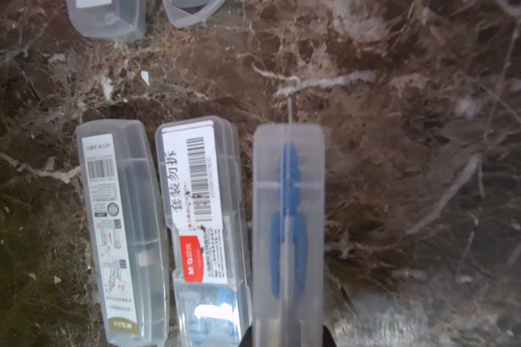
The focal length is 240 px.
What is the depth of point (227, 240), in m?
0.124
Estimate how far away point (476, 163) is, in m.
0.102
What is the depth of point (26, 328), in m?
0.205
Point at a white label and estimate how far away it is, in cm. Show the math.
Pixel: (190, 175)
Edges: (185, 125), (200, 282)
Span in pixels = √((200 - 185)² + (282 - 125)²) = 158 px
Actual span ≈ 7.8 cm
Distance = focal length × actual span / span in pixels = 240 × 7.8 / 158 = 11.8 cm
